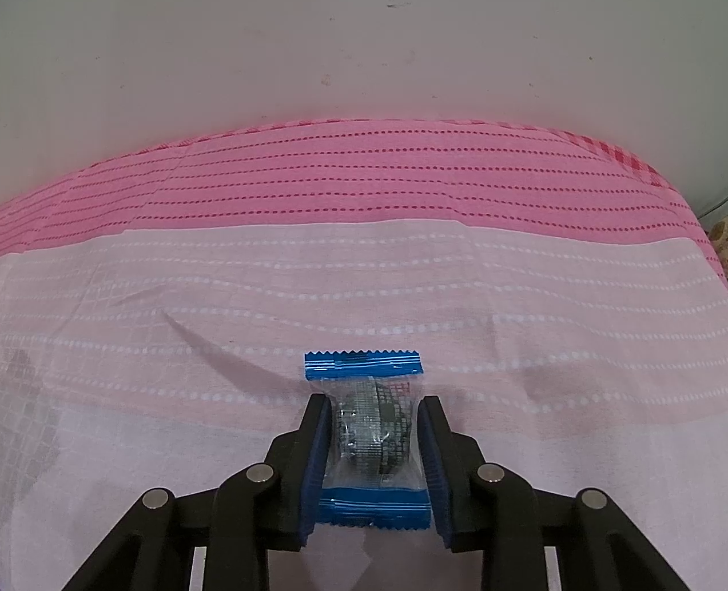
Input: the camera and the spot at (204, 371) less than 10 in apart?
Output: Yes
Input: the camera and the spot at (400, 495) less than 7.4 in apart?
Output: Yes
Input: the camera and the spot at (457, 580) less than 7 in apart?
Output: Yes
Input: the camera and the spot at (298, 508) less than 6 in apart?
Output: Yes
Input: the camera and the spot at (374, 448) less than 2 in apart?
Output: No
